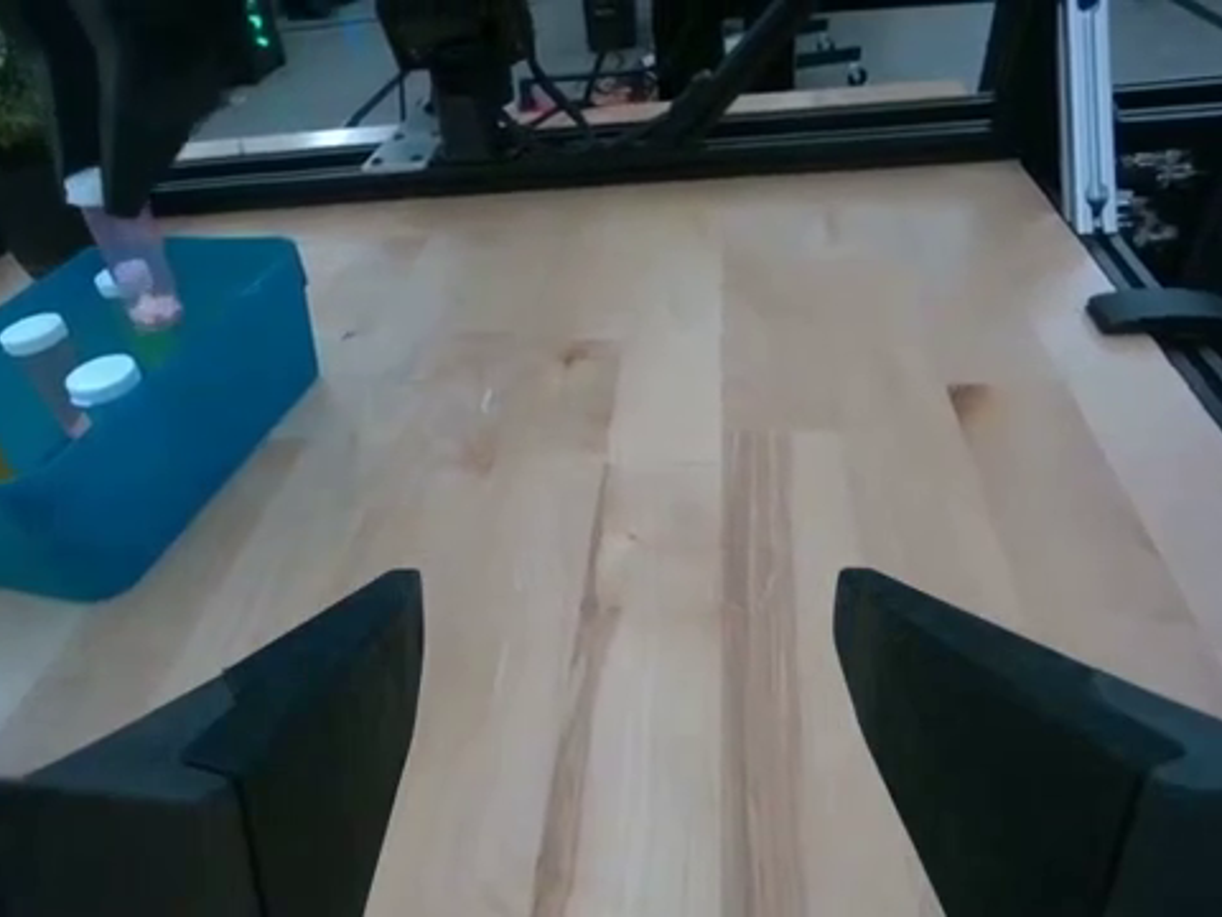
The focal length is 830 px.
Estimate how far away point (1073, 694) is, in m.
0.07
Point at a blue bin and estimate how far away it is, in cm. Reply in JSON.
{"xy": [57, 533], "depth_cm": 28.3}
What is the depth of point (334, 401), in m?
0.40
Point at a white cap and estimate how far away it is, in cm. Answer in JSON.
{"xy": [103, 380], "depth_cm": 31.6}
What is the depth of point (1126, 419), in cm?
31.9
